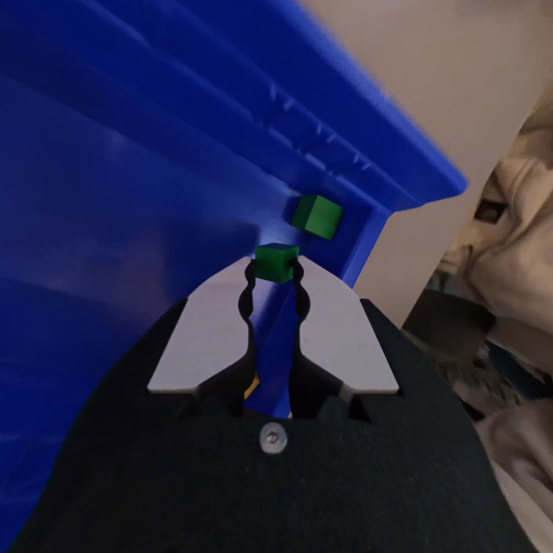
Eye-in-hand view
Prompt: How far away does the surface at x=97, y=332 sit from the point where this was shot, in inches?
Response: 6.4 inches, roughly.

Prompt: How far does the camera sit from the surface at x=218, y=240, in inches?
Response: I'd say 6.8 inches.

Prompt: The surface at x=300, y=185 is how far from the camera, in inches?
Response: About 6.6 inches.

Prompt: What's farther from the viewpoint: the surface at x=56, y=90 or the surface at x=26, y=0?
Response: The surface at x=56, y=90 lies farther out.

Prompt: The surface at x=160, y=426 and the surface at x=97, y=332: distance, in inches?
Response: They're about 5.8 inches apart.

Prompt: Estimate the real-world distance between the surface at x=56, y=90 and the surface at x=540, y=307. [inches]
Response: My estimate is 20.6 inches.

Prompt: which one closer to camera, the surface at x=160, y=426 or the surface at x=540, y=307?
Response: Closer: the surface at x=160, y=426

